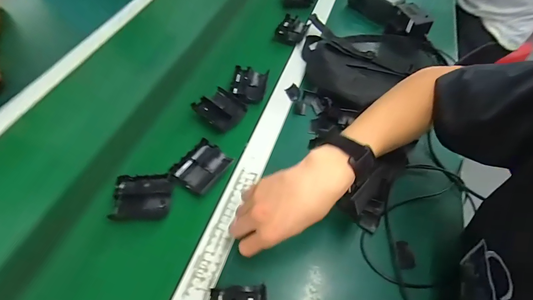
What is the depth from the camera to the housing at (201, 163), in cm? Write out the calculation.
Opposite edges: (217, 146), (182, 185)
Real size across the line of sight ≈ 8.1 cm
Apparent size = √((217 - 182)² + (185 - 146)²) = 52 px
Focal length ≈ 300 px
Distance = focal length · real size / apparent size = 300 · 8.1 / 52 = 46.7 cm
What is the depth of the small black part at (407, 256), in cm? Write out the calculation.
Opposite edges: (402, 240), (407, 269)
Real size across the line of sight ≈ 3.9 cm
Apparent size = √((407 - 402)² + (269 - 240)²) = 29 px
Distance = focal length · real size / apparent size = 300 · 3.9 / 29 = 40.3 cm
